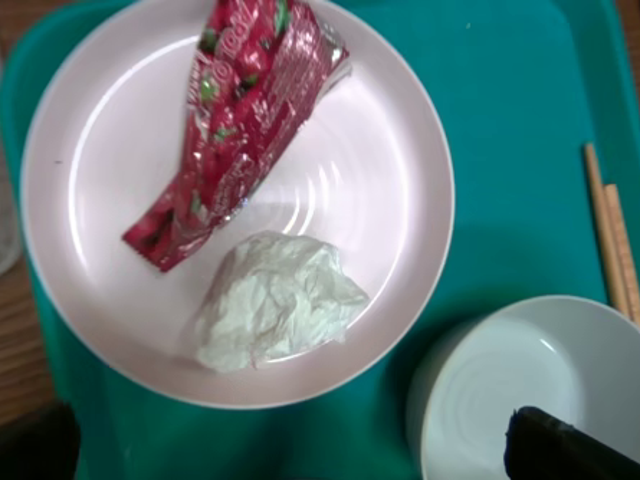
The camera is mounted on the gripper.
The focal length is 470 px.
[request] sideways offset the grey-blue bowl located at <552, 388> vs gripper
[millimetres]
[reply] Right 132 mm.
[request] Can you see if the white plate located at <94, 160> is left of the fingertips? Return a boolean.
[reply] True
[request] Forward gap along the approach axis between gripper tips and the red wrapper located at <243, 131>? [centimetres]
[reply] About 13.4 cm.
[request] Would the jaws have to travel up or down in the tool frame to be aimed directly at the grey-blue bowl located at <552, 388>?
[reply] Down.
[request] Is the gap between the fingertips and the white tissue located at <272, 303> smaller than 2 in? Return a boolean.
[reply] False
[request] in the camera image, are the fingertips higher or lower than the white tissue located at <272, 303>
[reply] Lower.
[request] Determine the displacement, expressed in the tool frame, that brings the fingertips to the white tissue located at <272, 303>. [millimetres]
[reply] Left 9 mm, then down 29 mm, then forward 94 mm.
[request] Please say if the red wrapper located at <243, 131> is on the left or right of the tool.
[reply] Left.
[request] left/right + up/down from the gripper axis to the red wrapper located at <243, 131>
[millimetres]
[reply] Left 22 mm, then up 34 mm.
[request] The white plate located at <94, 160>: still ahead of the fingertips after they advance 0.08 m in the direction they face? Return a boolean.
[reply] True
